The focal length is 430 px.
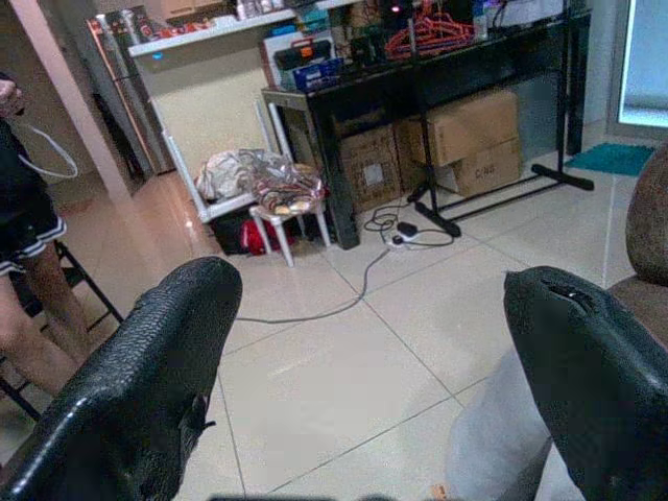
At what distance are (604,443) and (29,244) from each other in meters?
1.500

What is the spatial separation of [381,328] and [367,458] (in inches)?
17.39

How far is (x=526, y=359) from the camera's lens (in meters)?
0.094

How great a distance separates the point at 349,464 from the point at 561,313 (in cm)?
104.1

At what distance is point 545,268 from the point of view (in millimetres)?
95

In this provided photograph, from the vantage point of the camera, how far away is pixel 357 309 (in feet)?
4.831

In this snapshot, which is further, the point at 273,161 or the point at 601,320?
the point at 273,161

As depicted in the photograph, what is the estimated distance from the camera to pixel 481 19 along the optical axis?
5.808ft

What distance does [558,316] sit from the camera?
77mm

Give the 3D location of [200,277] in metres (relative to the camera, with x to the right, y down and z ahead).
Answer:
(-0.027, 0.005, 0.083)

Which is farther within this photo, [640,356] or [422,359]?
[422,359]

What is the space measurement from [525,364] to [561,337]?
2.0 cm

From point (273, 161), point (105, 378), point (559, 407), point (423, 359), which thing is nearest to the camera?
point (105, 378)

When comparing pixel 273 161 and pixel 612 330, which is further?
pixel 273 161

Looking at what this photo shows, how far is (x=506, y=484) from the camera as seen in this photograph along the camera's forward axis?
0.717 metres

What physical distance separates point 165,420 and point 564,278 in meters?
0.077

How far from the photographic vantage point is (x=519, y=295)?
9.3cm

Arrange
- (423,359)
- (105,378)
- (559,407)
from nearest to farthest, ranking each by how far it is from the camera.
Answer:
(105,378) < (559,407) < (423,359)

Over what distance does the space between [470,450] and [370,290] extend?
0.808 m

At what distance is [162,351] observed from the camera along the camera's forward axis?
6.6 centimetres

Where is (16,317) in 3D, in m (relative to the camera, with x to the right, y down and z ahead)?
(-0.860, 0.184, 1.133)

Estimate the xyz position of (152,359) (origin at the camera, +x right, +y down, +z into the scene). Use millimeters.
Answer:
(-28, 17, 64)

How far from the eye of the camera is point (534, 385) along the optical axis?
90mm
